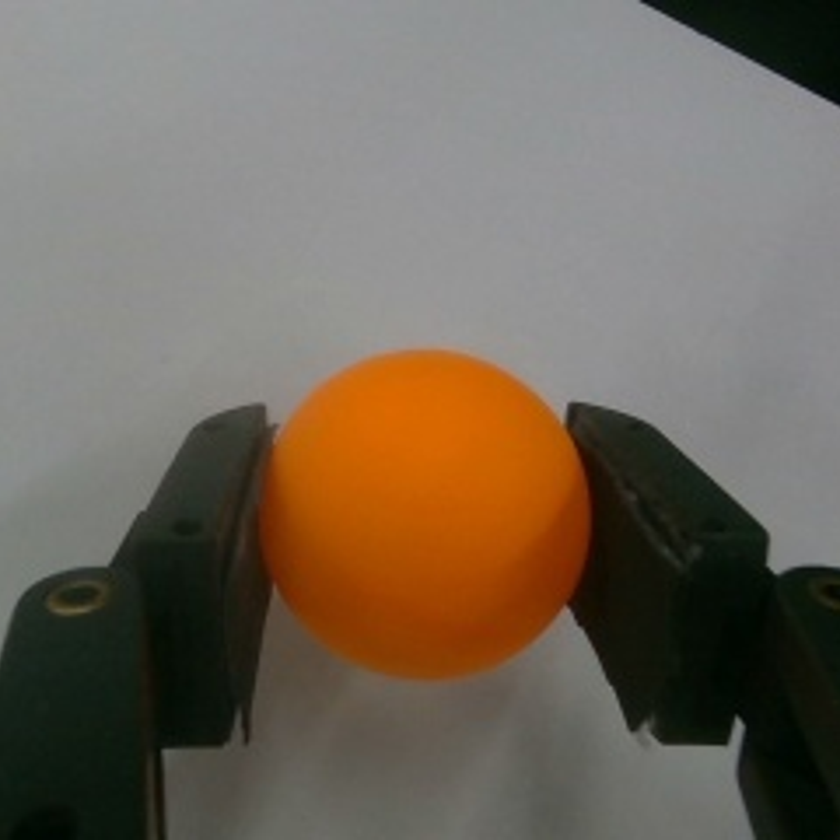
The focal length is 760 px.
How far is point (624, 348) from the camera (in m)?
0.173
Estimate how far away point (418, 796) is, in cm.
11.2
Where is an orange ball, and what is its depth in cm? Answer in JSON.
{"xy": [428, 495], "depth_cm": 6.8}
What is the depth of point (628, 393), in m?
0.166
